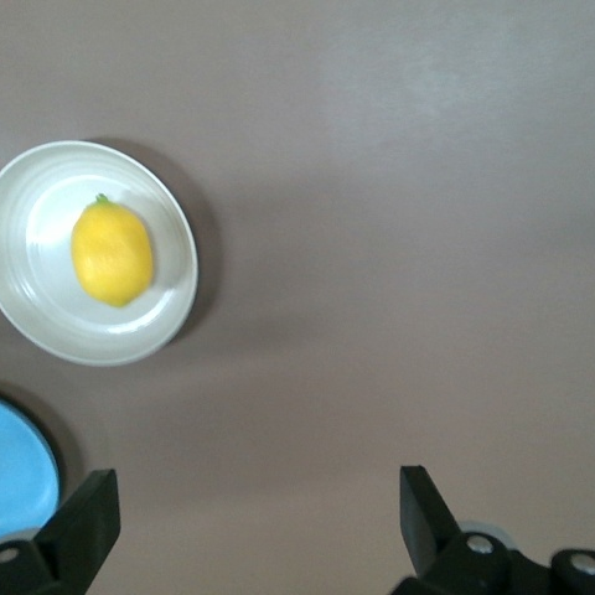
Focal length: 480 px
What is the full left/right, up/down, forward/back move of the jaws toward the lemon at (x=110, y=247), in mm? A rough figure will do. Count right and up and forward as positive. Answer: [-127, 76, 217]
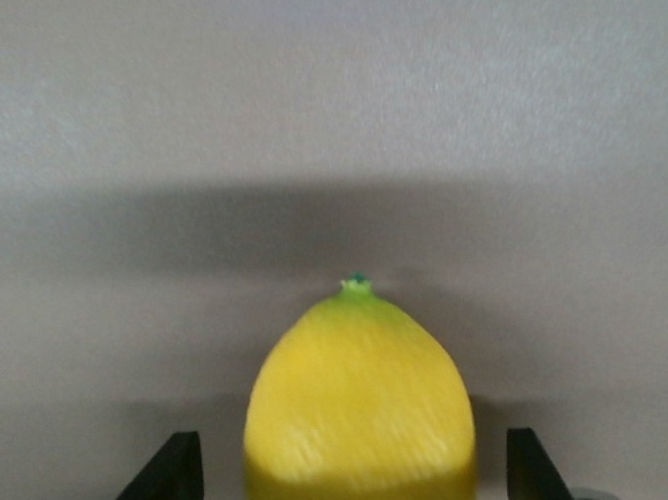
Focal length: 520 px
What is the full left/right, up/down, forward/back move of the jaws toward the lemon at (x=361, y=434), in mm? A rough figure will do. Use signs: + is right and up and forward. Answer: [4, 22, -42]
